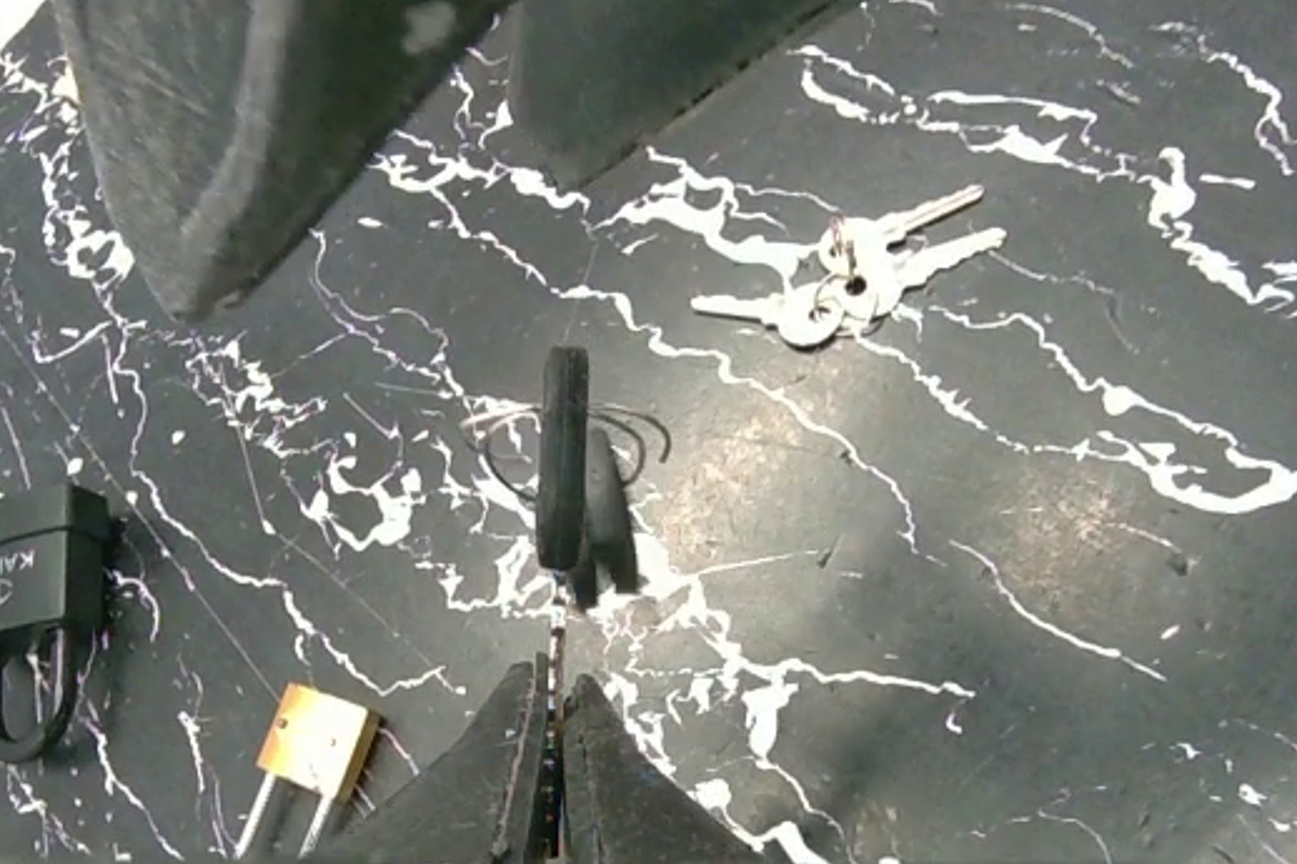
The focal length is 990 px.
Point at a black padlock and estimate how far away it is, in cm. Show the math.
Pixel: (31, 549)
Endpoints: (24, 760), (33, 490)
Apparent size = √((33 - 24)² + (760 - 490)²) = 270 px
Physical size ≈ 8.9 cm
Depth = focal length · physical size / apparent size = 990 · 8.9 / 270 = 32.6 cm
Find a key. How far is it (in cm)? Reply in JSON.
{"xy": [799, 314], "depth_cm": 26.9}
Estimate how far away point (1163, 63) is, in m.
0.255
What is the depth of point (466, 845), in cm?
8.3
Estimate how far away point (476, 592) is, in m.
0.282
